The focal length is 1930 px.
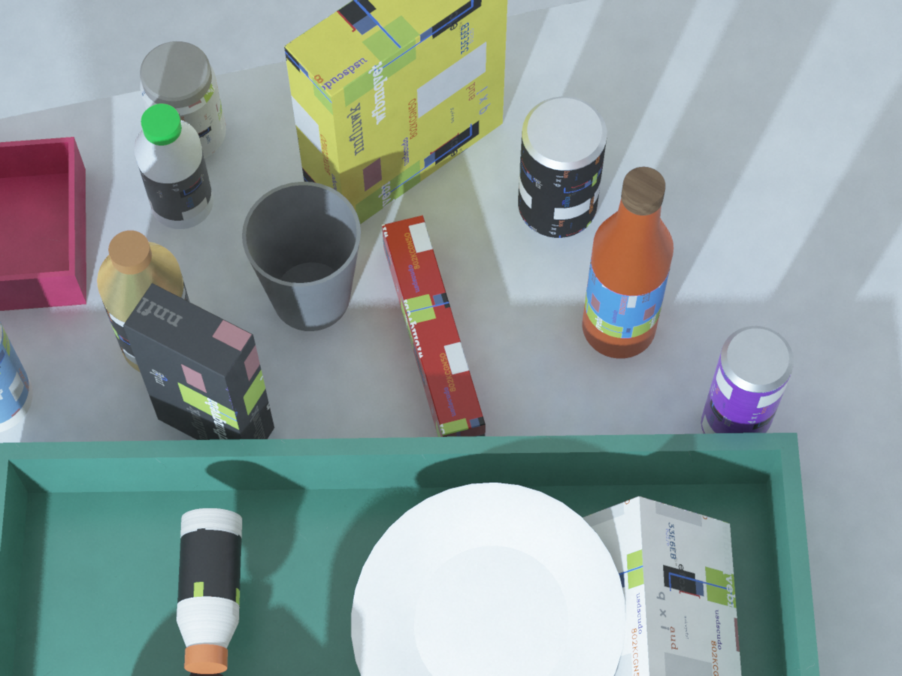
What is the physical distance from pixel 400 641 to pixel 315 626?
89 millimetres

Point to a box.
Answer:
(198, 369)

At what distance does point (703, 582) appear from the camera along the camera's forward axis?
4.572ft

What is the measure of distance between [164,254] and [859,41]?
640mm

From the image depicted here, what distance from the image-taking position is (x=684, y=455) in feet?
4.74

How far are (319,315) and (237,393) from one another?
6.00 inches

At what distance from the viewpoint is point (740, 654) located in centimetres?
144.4

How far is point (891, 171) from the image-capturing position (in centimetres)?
161.9

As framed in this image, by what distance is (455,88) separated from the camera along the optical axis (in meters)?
1.53

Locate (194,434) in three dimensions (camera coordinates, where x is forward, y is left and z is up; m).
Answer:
(1.510, 0.200, -0.075)

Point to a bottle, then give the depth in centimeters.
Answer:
(173, 168), 151.3 centimeters

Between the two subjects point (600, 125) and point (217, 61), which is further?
point (217, 61)

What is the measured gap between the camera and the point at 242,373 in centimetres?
138.2

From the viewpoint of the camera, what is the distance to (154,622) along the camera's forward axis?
1.46 metres

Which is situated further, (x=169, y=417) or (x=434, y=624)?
(x=169, y=417)

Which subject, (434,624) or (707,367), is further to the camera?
(707,367)

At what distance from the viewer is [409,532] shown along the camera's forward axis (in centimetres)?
140.7

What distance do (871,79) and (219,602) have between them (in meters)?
0.72

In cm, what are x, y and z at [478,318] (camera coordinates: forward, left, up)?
(156.3, -2.2, 1.5)
